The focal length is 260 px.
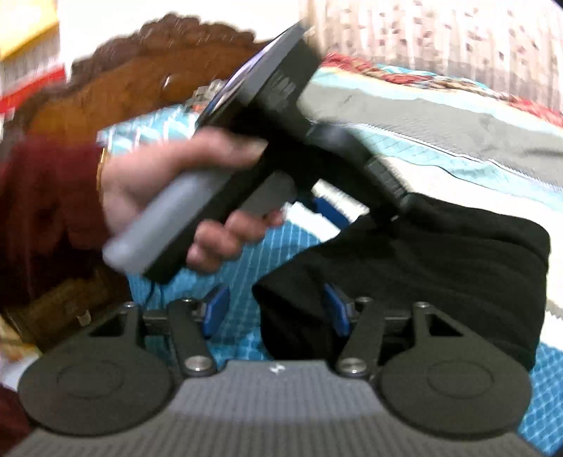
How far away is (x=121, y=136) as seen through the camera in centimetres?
69.1

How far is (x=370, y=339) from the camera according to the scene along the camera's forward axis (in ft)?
0.220

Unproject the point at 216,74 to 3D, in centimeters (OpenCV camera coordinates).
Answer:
(-28.8, -68.9, 103.2)

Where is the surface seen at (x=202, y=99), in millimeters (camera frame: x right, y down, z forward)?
(-274, -450, 833)

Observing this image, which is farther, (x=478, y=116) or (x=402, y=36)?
(x=402, y=36)

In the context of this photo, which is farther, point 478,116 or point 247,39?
point 247,39

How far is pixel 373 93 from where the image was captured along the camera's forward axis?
2.545 feet

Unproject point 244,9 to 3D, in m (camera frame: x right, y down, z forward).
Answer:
(-0.187, -1.147, 1.035)

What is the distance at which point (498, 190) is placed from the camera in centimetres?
39.0

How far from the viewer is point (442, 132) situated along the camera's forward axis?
55.2cm

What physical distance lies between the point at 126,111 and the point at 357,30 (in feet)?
4.071

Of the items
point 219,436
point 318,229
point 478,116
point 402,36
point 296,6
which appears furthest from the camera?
point 296,6

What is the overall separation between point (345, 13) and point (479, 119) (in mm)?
1066

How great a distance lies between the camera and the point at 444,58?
89.3 centimetres

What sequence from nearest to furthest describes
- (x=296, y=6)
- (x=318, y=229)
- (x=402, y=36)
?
(x=318, y=229)
(x=402, y=36)
(x=296, y=6)

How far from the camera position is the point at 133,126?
74.3cm

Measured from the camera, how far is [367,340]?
0.066m

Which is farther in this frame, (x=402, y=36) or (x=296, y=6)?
(x=296, y=6)

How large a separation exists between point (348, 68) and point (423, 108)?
52.9 centimetres

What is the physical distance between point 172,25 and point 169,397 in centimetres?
128.1

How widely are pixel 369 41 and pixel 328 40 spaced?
0.868 feet

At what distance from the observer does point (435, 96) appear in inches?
25.86

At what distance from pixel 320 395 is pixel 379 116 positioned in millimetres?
778
